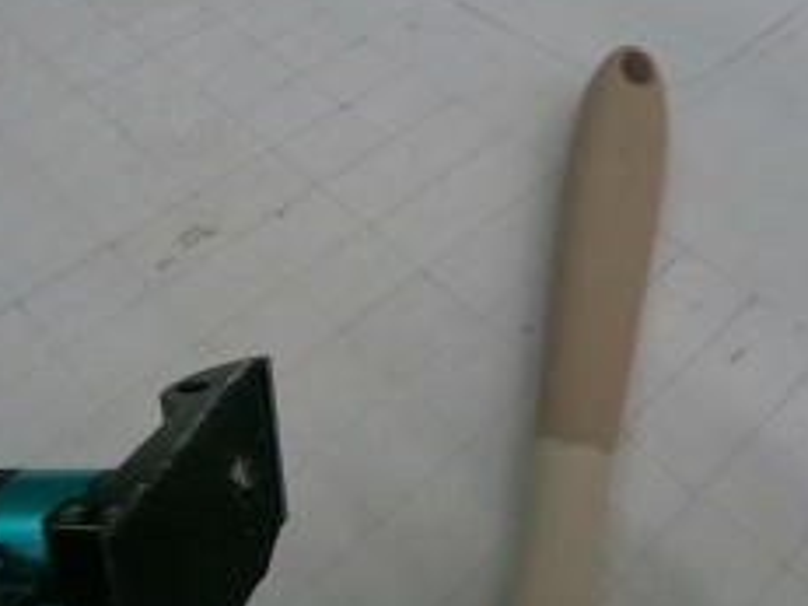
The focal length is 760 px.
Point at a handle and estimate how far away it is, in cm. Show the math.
Location: (585, 352)
Edges: (535, 415), (622, 428)
Span in the image = √((622 − 535)² + (428 − 415)²) = 88 px
Real span ≈ 1.7 cm
Distance from the camera = focal length × real span / span in the image = 760 × 1.7 / 88 = 14.7 cm
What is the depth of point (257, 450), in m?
0.09
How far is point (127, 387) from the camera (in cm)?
15.9
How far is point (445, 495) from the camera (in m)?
0.14
